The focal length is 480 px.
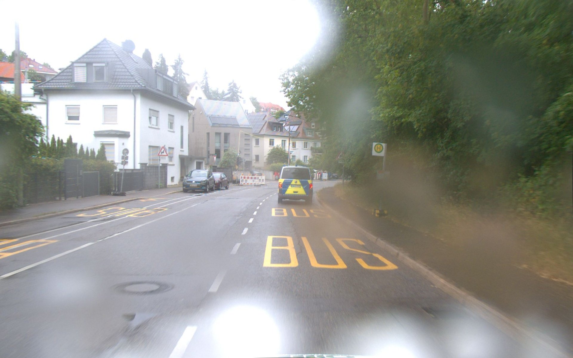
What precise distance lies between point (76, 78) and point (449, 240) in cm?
3551

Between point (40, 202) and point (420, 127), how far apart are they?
1557 centimetres

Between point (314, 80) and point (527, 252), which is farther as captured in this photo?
point (314, 80)

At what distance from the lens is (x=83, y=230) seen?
12.7 meters

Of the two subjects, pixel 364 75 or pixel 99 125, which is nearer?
pixel 364 75

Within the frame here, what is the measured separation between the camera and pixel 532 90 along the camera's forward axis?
29.8 feet

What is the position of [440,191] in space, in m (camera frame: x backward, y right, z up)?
(-16.37, 5.07, -0.49)

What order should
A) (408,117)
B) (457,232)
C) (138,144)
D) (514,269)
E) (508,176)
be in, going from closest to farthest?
(514,269), (457,232), (508,176), (408,117), (138,144)

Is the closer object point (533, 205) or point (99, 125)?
point (533, 205)

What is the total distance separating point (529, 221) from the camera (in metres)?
8.02

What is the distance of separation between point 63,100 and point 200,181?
13551mm

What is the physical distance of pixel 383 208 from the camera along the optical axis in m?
17.9

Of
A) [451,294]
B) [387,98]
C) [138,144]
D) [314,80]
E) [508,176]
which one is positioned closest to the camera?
[451,294]

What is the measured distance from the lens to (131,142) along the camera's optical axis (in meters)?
38.1

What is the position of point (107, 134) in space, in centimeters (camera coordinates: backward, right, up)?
(-3732, -1421, 304)

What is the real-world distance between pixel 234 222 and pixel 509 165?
8.14 metres

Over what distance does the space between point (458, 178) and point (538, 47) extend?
8327 millimetres

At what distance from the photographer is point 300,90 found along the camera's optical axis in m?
38.6

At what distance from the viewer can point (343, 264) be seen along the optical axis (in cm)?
857

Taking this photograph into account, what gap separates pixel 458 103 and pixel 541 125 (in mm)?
3724

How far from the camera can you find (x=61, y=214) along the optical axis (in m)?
17.0

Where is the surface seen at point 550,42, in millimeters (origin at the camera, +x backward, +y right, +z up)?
(-8340, 4485, 2201)

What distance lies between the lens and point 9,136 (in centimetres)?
1628
